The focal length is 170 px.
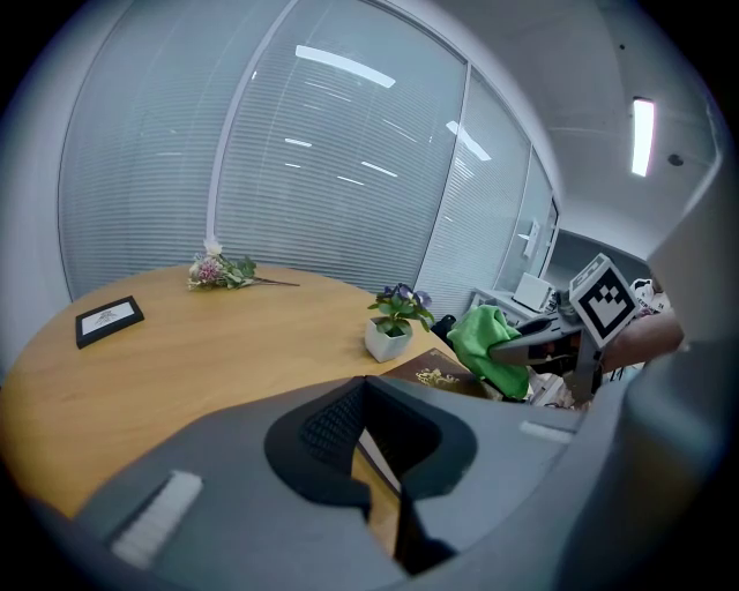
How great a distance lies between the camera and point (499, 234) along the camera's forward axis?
51.14 inches

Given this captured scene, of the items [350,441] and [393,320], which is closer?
[350,441]

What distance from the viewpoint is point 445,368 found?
26.7 cm

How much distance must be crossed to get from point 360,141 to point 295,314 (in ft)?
2.540

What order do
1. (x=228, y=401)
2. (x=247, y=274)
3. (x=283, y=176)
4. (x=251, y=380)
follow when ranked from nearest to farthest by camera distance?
(x=228, y=401) → (x=251, y=380) → (x=247, y=274) → (x=283, y=176)

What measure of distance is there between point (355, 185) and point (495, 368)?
812mm

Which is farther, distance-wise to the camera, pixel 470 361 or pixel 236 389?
pixel 470 361

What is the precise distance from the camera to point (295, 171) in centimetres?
58.3

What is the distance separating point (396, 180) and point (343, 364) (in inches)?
33.65

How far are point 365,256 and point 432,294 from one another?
2.004 feet

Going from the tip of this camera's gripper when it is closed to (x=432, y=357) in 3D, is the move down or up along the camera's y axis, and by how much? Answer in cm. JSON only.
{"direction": "down", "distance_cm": 6.1}

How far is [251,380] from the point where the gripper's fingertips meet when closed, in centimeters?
20.5

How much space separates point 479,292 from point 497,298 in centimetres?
16.9

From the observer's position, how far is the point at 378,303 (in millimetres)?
295

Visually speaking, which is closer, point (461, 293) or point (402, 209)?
point (402, 209)

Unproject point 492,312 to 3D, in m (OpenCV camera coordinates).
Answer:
(0.170, 0.026, 0.208)

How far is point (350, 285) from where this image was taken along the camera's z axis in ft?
2.236

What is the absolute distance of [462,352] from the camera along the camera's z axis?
0.228 meters

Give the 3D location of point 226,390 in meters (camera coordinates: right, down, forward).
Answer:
(-0.183, 0.127, 0.173)

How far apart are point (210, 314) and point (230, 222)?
47.0cm

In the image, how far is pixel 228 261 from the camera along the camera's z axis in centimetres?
41.2

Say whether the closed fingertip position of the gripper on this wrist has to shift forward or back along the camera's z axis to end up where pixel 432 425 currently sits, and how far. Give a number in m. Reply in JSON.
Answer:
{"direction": "back", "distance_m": 0.058}

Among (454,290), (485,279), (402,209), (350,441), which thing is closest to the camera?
(350,441)

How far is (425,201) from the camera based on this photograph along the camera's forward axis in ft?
2.879

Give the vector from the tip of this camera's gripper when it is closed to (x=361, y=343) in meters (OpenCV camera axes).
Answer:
(-0.020, 0.051, 0.246)

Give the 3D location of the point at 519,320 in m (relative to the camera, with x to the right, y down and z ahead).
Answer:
(1.163, 0.207, 1.086)

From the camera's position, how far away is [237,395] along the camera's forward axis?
0.174 meters
